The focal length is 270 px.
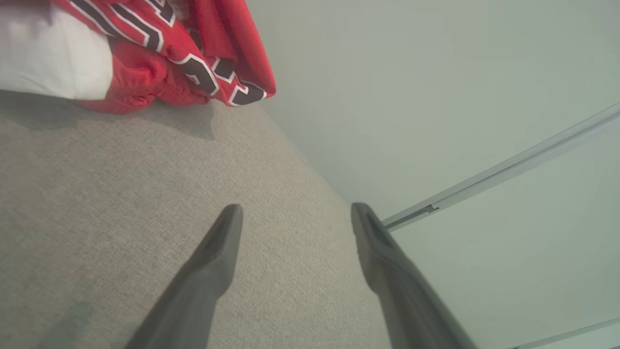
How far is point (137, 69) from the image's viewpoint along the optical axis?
6.65 inches

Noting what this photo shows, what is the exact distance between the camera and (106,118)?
188mm

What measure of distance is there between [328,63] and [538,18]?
444 millimetres

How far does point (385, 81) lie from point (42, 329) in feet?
2.265

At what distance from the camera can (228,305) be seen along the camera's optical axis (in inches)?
7.87

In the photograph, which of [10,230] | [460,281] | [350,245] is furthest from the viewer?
[460,281]

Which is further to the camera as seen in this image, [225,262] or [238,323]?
[238,323]

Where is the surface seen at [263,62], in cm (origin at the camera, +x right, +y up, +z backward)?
(-3.9, 9.3, -22.5)

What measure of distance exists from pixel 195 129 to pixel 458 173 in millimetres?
760

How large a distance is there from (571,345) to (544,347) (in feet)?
0.314

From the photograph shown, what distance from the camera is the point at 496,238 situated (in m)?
0.887

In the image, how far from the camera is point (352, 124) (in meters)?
0.734

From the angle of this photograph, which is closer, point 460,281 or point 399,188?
point 399,188

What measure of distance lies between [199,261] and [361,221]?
0.053 meters

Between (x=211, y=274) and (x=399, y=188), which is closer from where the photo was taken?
(x=211, y=274)

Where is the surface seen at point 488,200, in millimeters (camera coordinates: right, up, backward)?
(519, -75, -812)

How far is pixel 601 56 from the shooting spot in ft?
1.927

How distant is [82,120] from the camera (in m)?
0.173

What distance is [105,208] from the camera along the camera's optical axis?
6.33 inches

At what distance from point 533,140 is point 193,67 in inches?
32.83

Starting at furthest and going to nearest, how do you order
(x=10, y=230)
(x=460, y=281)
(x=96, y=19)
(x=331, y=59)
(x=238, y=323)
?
1. (x=460, y=281)
2. (x=331, y=59)
3. (x=238, y=323)
4. (x=96, y=19)
5. (x=10, y=230)

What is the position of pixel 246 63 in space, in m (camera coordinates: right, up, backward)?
(-0.053, 0.092, -0.226)

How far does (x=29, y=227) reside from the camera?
0.127 metres
